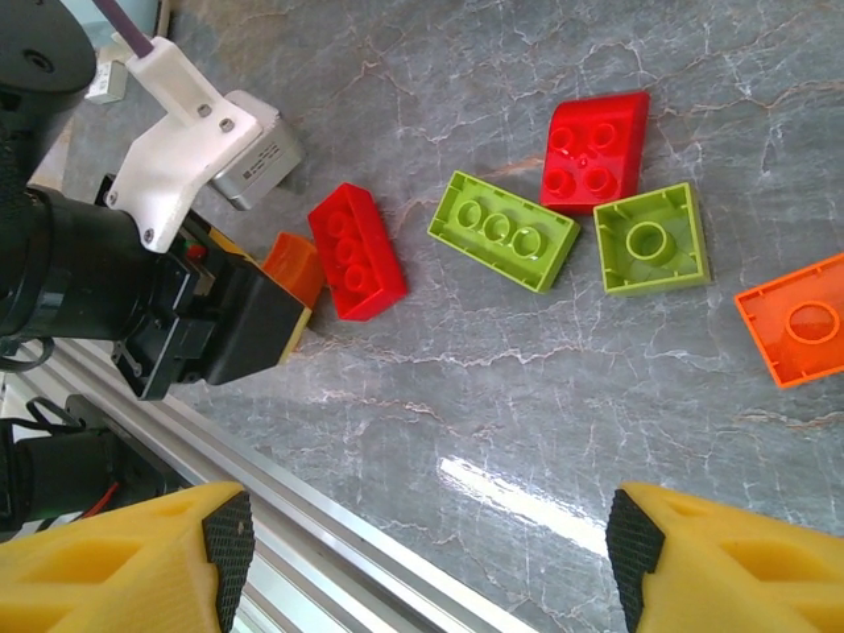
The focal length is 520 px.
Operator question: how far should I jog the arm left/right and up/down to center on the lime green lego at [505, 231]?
3.3 cm to the right; 0.6 cm up
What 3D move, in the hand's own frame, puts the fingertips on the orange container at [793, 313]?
11.2 cm to the right; 0.4 cm up; 7.2 cm forward
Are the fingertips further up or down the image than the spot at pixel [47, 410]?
down
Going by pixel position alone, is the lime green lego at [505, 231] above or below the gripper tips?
above
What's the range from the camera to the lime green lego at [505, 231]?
22.3 cm
